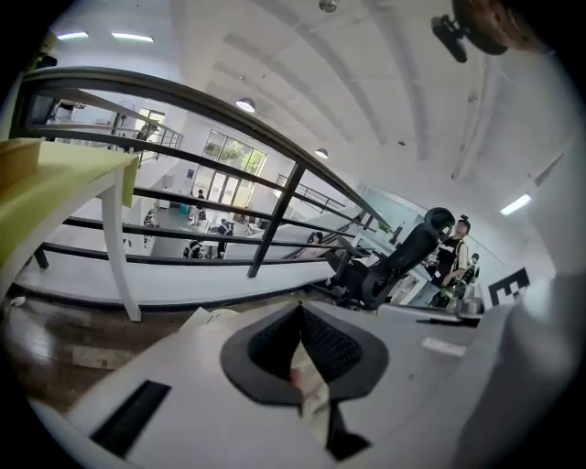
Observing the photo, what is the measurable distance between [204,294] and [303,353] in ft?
2.275

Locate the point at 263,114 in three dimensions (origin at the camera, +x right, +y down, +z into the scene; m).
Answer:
(-1.371, -5.265, 4.929)

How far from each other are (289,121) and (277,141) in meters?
6.229

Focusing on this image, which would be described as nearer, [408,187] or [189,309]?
[189,309]

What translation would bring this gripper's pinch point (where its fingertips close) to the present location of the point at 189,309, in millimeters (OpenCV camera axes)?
(-583, 364, 483)

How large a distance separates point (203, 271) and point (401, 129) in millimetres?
5201

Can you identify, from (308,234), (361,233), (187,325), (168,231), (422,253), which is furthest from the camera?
(308,234)

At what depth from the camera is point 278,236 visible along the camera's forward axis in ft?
9.386

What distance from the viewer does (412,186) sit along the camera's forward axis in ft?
11.469

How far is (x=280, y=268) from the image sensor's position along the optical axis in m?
1.238

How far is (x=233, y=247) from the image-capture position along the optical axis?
2.291 metres

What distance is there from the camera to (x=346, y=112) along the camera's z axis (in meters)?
3.340

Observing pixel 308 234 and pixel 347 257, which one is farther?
pixel 308 234

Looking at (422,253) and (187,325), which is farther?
(422,253)

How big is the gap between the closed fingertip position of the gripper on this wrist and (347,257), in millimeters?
889

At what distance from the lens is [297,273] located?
1294 millimetres

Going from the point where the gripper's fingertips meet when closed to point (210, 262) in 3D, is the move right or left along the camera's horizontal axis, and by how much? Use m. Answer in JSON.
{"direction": "left", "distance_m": 0.484}

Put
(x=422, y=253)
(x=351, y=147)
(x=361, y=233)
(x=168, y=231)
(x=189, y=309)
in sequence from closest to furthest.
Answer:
(x=168, y=231) → (x=189, y=309) → (x=422, y=253) → (x=361, y=233) → (x=351, y=147)

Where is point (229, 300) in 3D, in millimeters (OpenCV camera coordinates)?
(-402, 422, 761)

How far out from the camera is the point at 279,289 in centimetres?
102.4

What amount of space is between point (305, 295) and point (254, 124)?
50.47 inches

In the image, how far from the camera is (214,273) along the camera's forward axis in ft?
2.742

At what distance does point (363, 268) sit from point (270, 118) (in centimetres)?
698.2

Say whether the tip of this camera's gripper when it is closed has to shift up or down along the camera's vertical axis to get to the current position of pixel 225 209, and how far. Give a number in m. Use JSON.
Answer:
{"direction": "up", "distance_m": 0.165}

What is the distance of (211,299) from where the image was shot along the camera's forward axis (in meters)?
0.672

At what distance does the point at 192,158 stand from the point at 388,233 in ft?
5.184

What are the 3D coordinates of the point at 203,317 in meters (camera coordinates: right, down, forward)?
(-0.270, 0.253, 0.332)
